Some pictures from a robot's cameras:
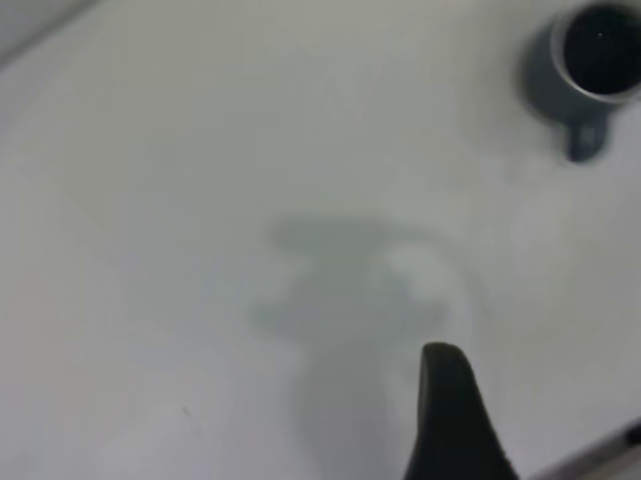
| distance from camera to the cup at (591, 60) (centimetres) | 48.6 |
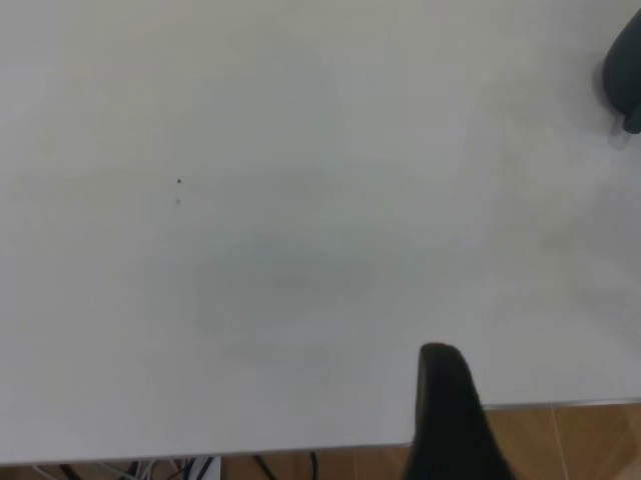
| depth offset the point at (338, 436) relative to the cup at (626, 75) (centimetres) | -9.8 |
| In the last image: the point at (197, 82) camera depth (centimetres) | 60.0 |
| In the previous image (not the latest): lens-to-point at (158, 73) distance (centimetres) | 56.5 |
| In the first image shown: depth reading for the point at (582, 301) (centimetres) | 53.4 |
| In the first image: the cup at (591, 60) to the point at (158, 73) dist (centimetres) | 37.0 |
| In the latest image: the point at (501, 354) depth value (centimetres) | 48.5 |
